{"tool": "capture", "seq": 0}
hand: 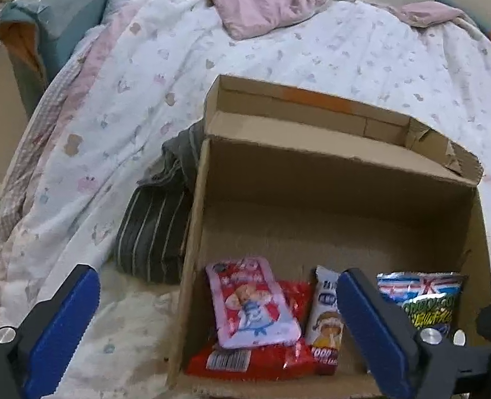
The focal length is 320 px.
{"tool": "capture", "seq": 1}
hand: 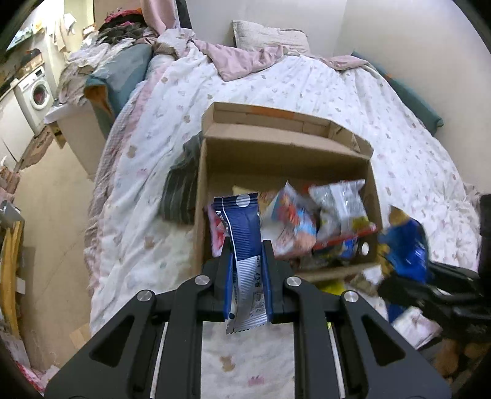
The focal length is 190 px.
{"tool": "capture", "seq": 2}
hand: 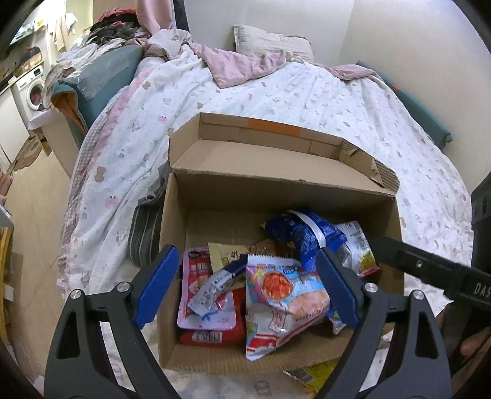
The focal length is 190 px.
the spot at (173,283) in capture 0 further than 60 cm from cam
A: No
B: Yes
A
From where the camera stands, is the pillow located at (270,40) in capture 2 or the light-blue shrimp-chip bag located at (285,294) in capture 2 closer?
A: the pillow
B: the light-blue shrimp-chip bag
B
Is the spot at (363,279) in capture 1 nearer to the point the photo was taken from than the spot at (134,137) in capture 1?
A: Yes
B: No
A
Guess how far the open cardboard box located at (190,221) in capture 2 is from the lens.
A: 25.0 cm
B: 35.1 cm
A
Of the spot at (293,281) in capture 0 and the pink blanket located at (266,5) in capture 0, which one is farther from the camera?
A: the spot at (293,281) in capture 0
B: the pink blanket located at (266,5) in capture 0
B
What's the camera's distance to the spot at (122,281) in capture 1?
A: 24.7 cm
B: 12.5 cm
A
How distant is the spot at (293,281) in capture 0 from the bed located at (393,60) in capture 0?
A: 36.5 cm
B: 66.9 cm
B
